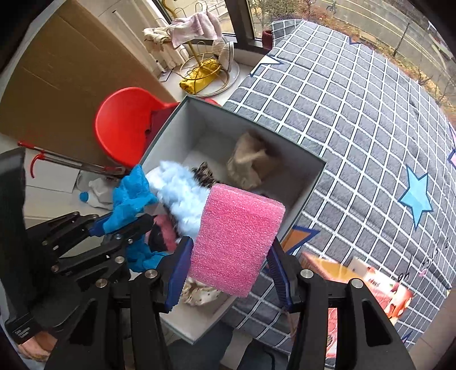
What's the grasp width for the pink foam sponge in mm? -> About 44 millimetres.
Can you tell me which is farther away, the blue cloth at 132,195 or the pink foam sponge? -> The blue cloth.
Could you work out the distance between the blue cloth at 132,195 and the pink foam sponge at 239,221 in mm? -> About 103 millimetres.
